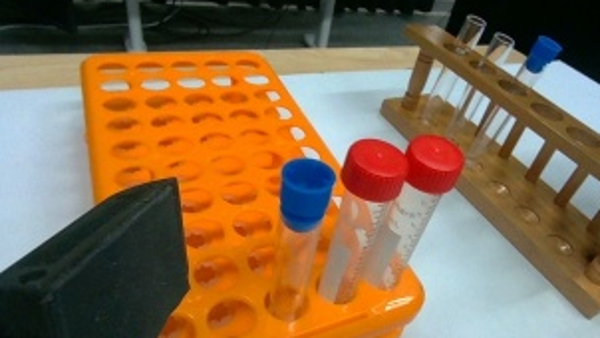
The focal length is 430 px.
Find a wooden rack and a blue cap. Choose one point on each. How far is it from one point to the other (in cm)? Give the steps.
Wooden rack: pixel (555, 233), depth ~ 30.0 cm
Blue cap: pixel (306, 173), depth ~ 13.2 cm
Gap across the image ~ 15.9 cm
Depth gap = 30.0 - 13.2 = 16.8 cm
Total distance = sqrt(gap across the image**2 + depth gap**2) = sqrt(15.9**2 + 16.8**2) = 23.1 cm
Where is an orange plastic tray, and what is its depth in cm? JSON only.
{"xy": [195, 118], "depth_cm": 25.9}
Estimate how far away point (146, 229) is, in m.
0.072
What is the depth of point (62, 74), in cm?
37.5
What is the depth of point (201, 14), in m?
2.009
